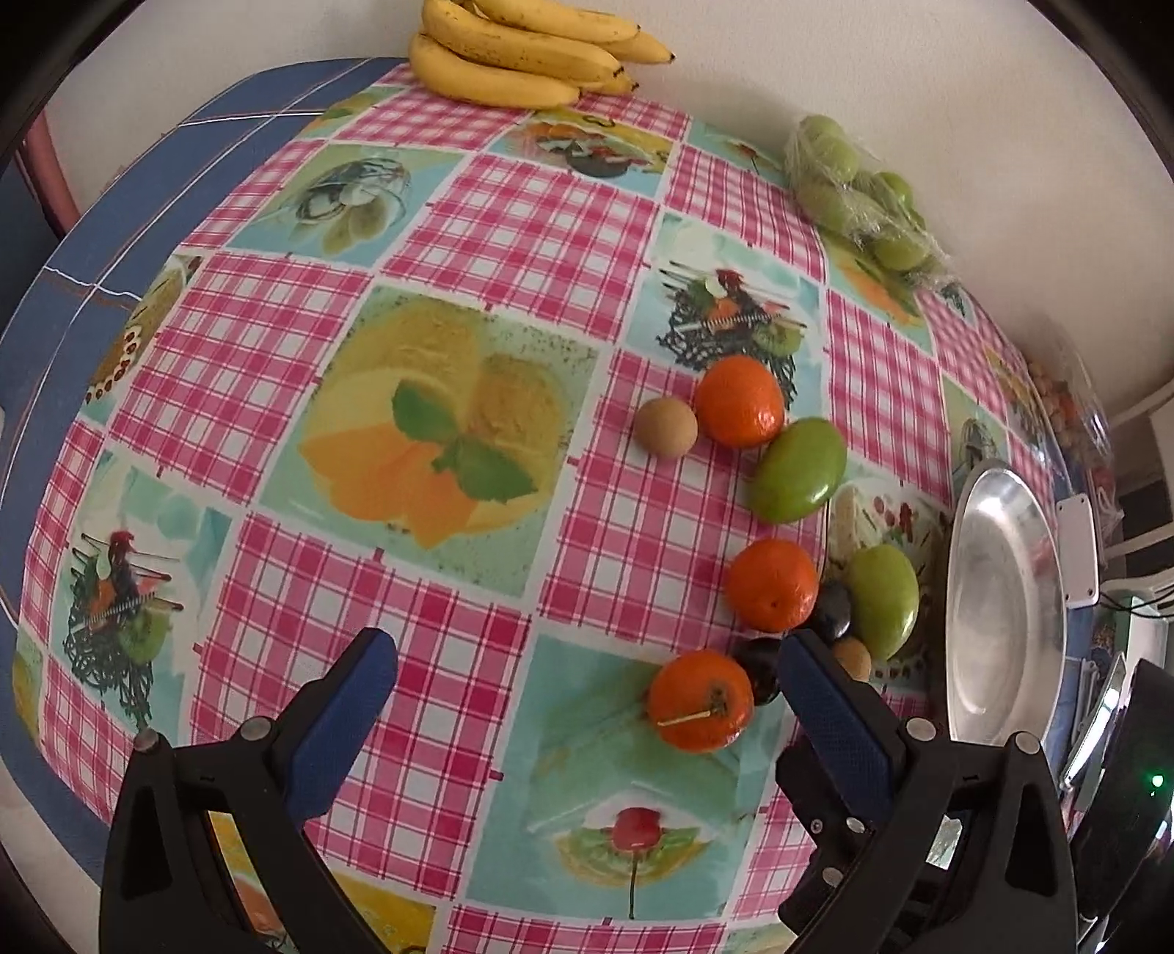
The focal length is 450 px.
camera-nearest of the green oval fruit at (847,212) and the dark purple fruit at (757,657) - the dark purple fruit
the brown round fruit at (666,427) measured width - 2.5 cm
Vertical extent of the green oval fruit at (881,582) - 3.3 cm
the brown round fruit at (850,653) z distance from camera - 16.1 cm
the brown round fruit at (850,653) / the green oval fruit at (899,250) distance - 32.6 cm
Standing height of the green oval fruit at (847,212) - 5.1 cm
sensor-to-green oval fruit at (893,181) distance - 23.9 cm
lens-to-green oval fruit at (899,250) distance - 26.0 cm
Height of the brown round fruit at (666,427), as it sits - 2.0 cm
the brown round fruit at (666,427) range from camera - 16.9 cm
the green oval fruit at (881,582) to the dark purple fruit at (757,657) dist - 6.8 cm
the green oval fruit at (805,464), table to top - 3.1 cm
